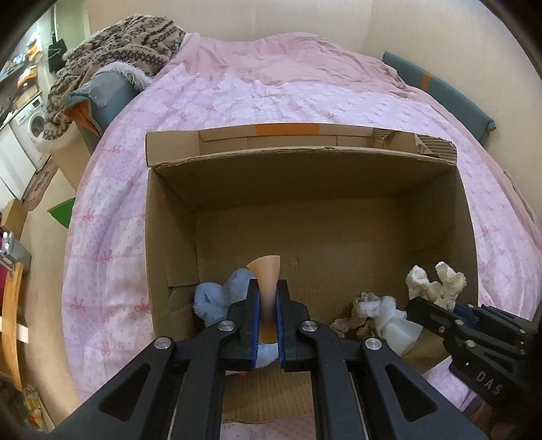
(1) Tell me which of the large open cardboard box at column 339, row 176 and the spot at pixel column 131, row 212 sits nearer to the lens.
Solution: The large open cardboard box at column 339, row 176.
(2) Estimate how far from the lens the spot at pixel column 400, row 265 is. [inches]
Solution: Approximately 8.8 inches.
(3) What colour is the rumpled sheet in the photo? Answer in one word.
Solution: Pink
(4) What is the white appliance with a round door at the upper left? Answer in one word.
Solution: Washer
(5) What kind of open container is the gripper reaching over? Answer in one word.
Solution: Box
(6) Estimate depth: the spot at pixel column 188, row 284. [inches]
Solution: Approximately 7.0 inches.
